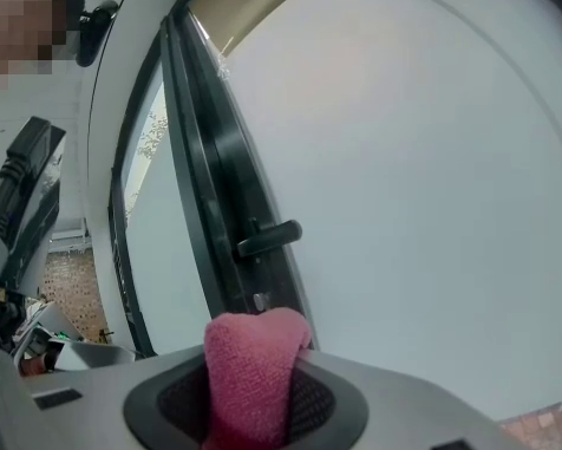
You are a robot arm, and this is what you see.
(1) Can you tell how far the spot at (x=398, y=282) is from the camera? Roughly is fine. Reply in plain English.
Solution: Around 21cm.
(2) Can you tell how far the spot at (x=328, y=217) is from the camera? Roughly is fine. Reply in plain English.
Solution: Around 26cm.
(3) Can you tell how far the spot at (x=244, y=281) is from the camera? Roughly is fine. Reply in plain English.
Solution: Around 29cm.
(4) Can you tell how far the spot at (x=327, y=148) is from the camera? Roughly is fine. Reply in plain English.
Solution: Around 26cm.
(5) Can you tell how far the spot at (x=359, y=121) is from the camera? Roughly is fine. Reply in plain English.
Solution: Around 24cm.
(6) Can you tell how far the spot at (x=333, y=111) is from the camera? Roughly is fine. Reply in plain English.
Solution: Around 25cm.
